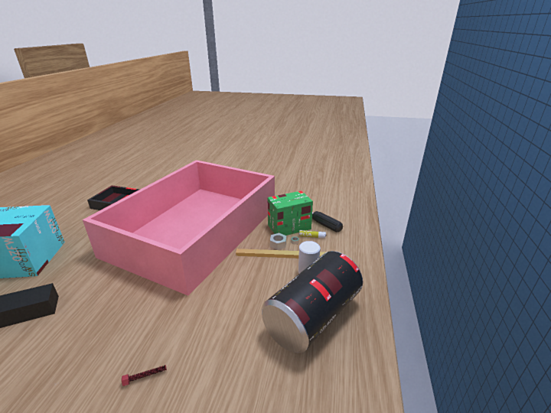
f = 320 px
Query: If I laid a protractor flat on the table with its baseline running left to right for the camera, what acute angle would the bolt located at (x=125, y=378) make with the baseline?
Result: Approximately 21 degrees.
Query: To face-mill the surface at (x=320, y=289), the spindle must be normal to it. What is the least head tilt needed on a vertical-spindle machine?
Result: Approximately 24 degrees.
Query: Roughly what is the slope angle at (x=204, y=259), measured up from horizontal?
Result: Approximately 90 degrees.
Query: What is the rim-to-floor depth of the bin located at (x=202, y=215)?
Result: Approximately 2.5 inches.
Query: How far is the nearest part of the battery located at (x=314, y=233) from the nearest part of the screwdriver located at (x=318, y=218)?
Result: Approximately 0.7 inches.
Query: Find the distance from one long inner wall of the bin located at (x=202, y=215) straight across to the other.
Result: Approximately 6.6 inches.
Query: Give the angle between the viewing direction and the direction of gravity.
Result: Approximately 60 degrees.
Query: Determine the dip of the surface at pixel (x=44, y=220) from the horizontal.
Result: Approximately 90 degrees.
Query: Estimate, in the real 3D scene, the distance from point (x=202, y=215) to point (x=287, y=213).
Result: Approximately 6.7 inches.
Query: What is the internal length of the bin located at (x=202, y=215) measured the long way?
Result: Approximately 9.7 inches.
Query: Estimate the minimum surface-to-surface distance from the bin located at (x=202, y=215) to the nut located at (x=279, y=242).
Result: Approximately 1.7 inches.
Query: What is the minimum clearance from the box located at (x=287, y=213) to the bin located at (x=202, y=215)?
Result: Approximately 0.7 inches.
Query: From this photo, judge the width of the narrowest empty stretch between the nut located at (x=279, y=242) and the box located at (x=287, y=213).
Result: Approximately 0.2 inches.
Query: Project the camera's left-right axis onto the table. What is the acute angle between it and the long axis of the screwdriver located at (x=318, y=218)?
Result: Approximately 47 degrees.
